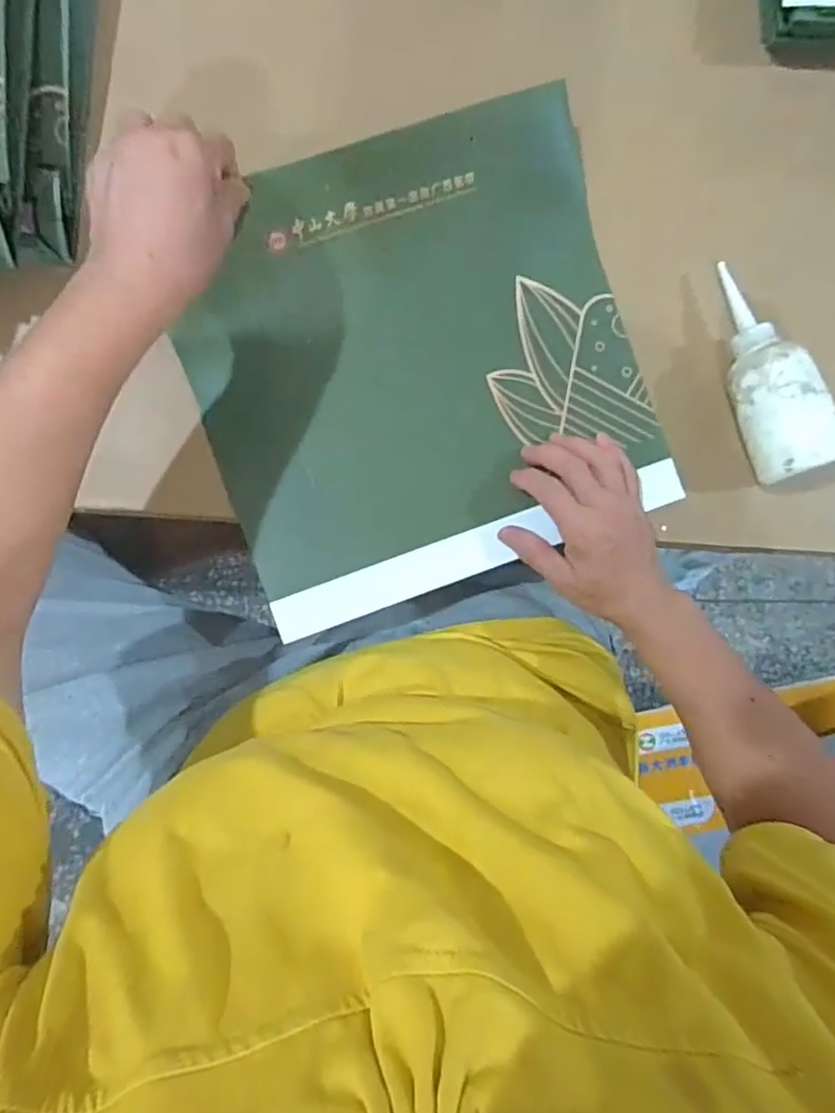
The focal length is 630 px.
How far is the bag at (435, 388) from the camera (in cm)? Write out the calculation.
Opposite edges: (346, 147), (483, 574)
Physical size ≈ 33.2 cm
Size in pixels = √((483 − 346)² + (574 − 147)²) = 448 px
Depth = focal length × physical size ÷ size in pixels = 630 × 33.2 ÷ 448 = 46.7 cm
